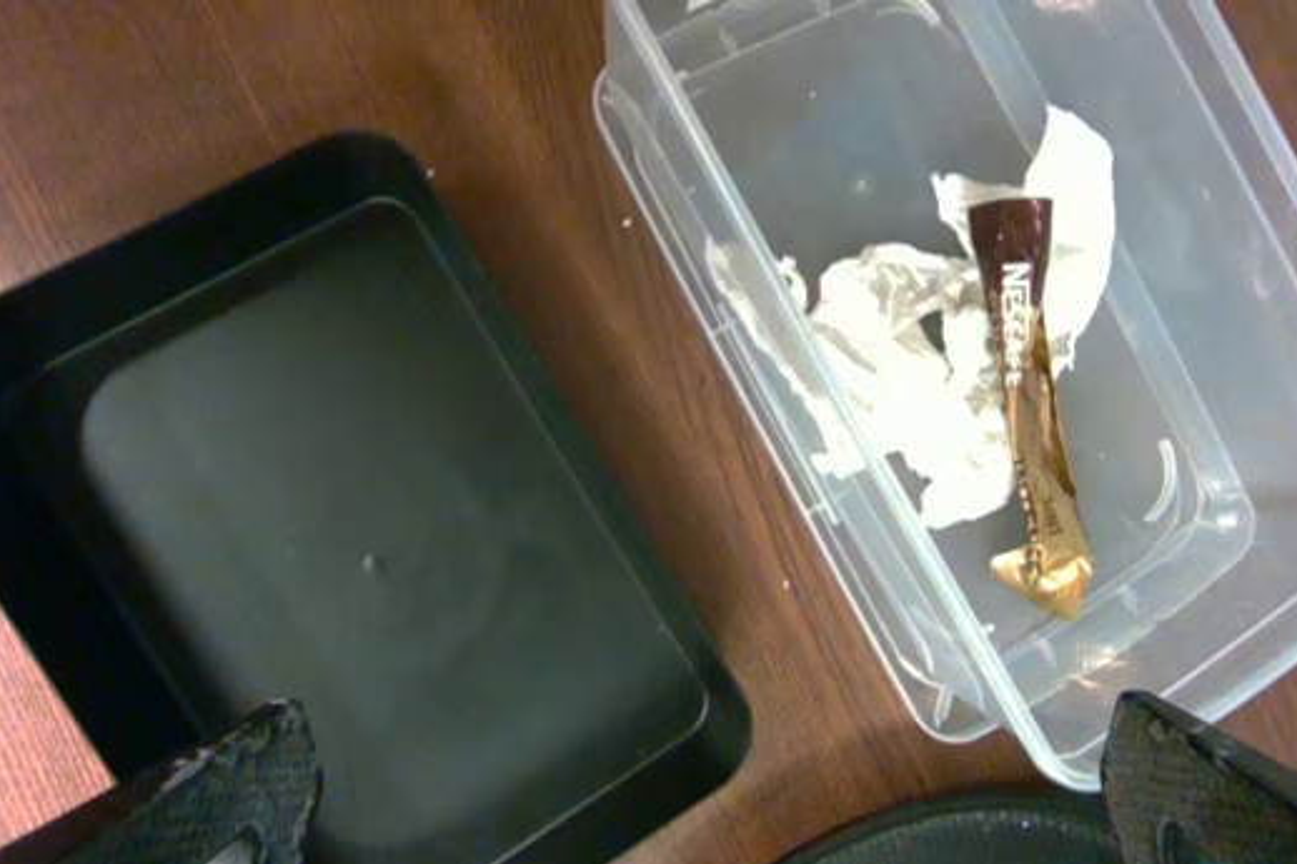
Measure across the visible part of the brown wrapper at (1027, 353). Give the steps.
Actual span: about 16.8 cm
Opposite edges: (1017, 201), (1044, 606)
Apparent span = sqrt((1044 - 1017)^2 + (606 - 201)^2) = 406 px
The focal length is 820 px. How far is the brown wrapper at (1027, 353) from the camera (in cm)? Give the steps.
Distance from the camera = focal length * actual span / apparent span = 820 * 16.8 / 406 = 33.9 cm
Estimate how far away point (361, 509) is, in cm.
31.4
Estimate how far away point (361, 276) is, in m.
0.319
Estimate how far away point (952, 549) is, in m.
0.353
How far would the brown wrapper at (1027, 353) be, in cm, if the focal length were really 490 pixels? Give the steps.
Distance from the camera = focal length * actual span / apparent span = 490 * 16.8 / 406 = 20.3 cm
